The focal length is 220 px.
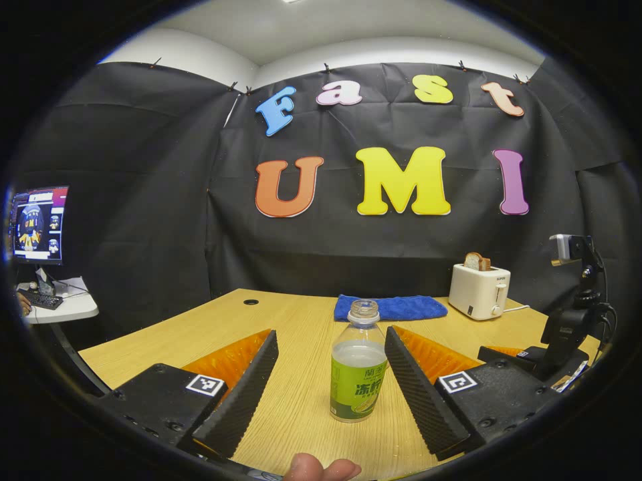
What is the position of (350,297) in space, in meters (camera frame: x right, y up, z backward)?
(0.092, -0.203, -0.642)

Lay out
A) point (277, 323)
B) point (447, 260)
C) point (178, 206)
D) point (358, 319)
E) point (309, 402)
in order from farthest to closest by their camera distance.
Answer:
point (178, 206) → point (447, 260) → point (277, 323) → point (309, 402) → point (358, 319)

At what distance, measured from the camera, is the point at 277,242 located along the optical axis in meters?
0.736

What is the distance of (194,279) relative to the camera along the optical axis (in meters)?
0.788

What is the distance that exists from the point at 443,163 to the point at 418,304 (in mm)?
535

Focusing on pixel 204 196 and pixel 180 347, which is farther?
pixel 204 196

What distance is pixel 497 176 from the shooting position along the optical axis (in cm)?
54.7

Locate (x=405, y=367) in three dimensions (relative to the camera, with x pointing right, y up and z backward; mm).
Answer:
(46, -79, -91)

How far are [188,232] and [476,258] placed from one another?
1.053 meters

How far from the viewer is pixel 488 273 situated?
0.409 meters

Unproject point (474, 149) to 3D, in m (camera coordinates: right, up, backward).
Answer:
(0.559, 0.386, -0.570)

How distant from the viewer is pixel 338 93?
0.704 m

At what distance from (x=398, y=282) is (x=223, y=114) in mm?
1253

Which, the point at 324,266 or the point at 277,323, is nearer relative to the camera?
the point at 277,323

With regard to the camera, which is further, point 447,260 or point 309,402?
point 447,260

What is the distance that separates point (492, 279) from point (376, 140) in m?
0.613

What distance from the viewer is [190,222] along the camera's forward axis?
0.795 meters

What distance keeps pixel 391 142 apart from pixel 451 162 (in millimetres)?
225

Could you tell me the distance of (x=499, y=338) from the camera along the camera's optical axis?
0.303 m

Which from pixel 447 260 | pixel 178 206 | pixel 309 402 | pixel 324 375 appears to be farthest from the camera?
pixel 178 206

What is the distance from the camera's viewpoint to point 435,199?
0.614 metres

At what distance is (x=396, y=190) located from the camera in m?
0.640

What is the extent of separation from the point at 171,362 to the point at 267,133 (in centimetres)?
96.2
